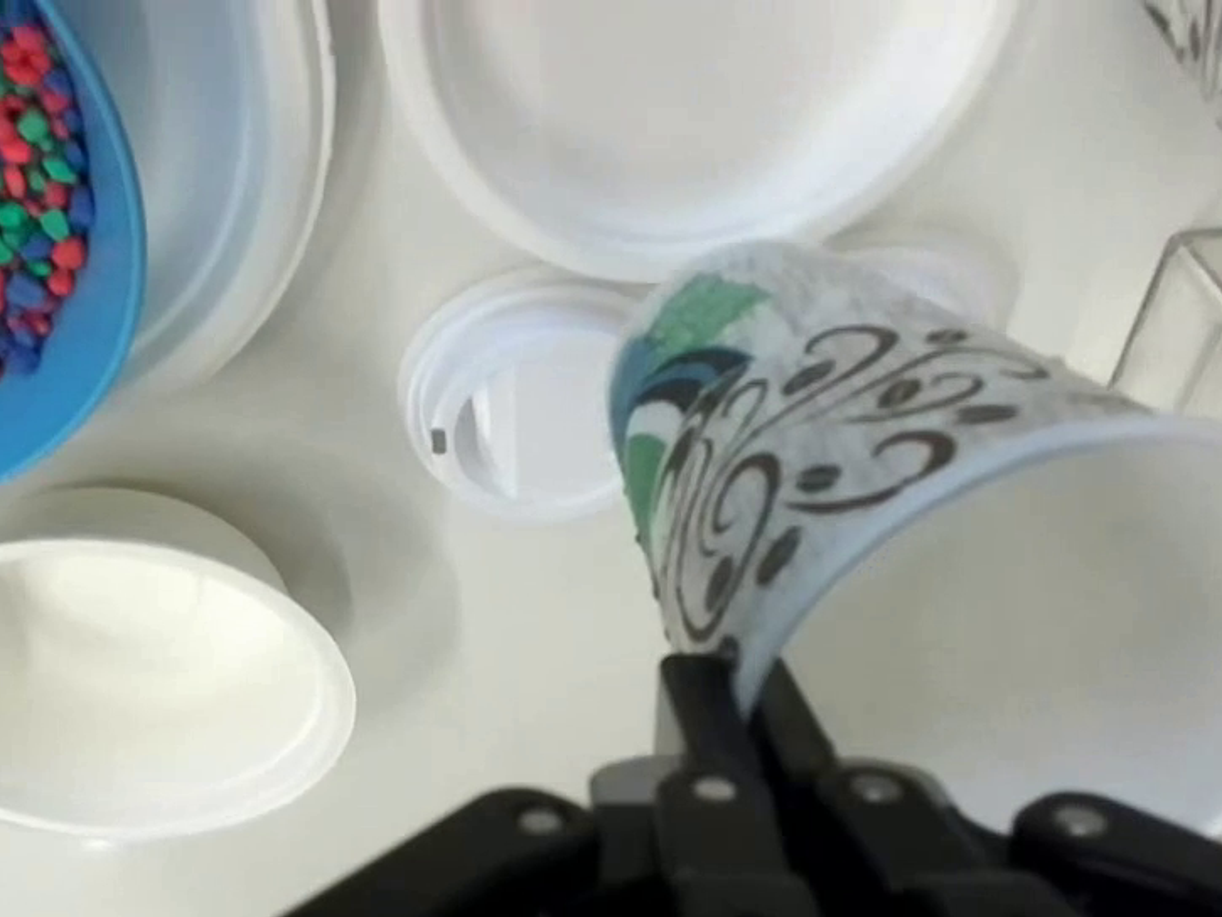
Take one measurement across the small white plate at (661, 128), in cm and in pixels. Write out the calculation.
Physical span ≈ 13.5 cm
Edge pixels: (422, 140), (939, 140)
Span in the image = 939 - 422 = 517 px
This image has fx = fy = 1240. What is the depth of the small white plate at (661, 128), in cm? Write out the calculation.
Depth = focal length × physical span / span in the image = 1240 × 13.5 / 517 = 32.4 cm
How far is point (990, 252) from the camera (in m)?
0.369
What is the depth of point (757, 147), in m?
0.328
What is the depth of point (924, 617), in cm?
21.0
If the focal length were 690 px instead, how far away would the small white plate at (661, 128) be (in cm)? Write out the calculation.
Depth = focal length × physical span / span in the image = 690 × 13.5 / 517 = 18.0 cm
